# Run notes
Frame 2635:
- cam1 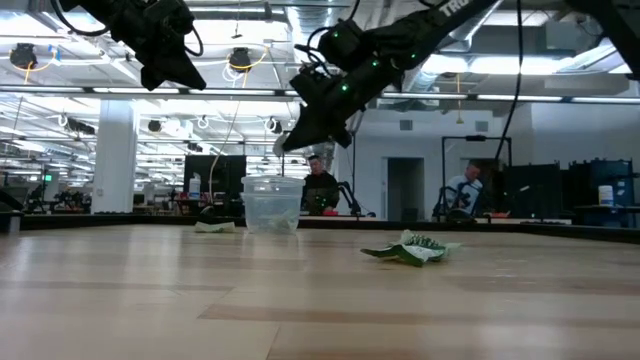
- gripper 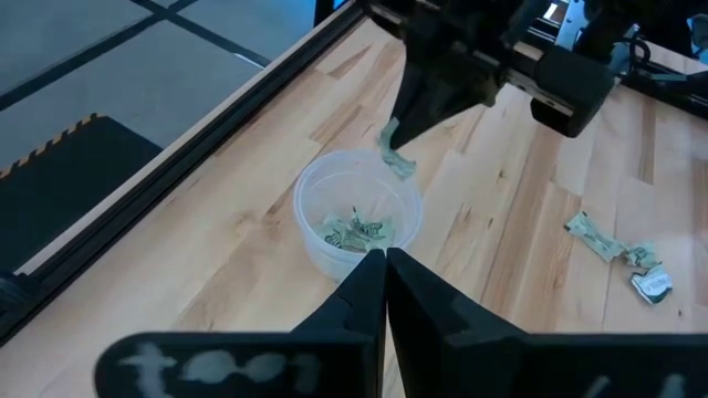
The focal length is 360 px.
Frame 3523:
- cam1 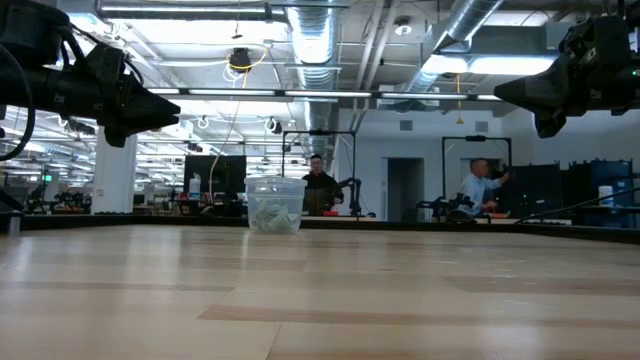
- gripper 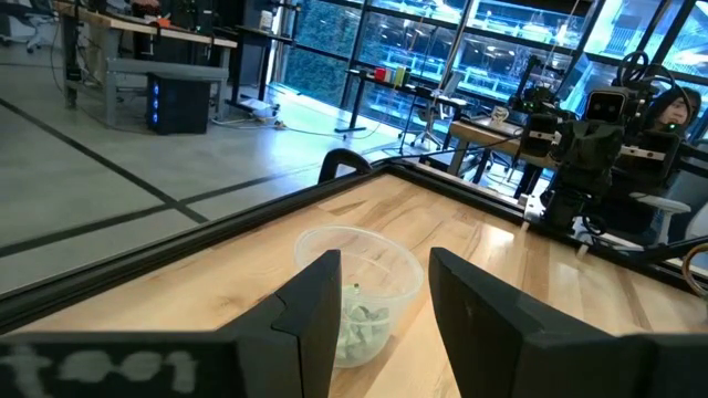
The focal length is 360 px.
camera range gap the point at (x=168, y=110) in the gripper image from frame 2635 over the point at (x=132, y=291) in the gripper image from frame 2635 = 1274 millimetres
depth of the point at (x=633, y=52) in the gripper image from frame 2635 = 618 millimetres
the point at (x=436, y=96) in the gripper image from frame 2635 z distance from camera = 239 millimetres
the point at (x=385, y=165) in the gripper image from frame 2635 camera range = 318 millimetres
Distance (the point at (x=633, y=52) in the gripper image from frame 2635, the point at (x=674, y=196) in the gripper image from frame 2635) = 298 millimetres
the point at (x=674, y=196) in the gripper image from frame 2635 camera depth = 474 millimetres
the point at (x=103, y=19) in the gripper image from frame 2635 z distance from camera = 1862 millimetres
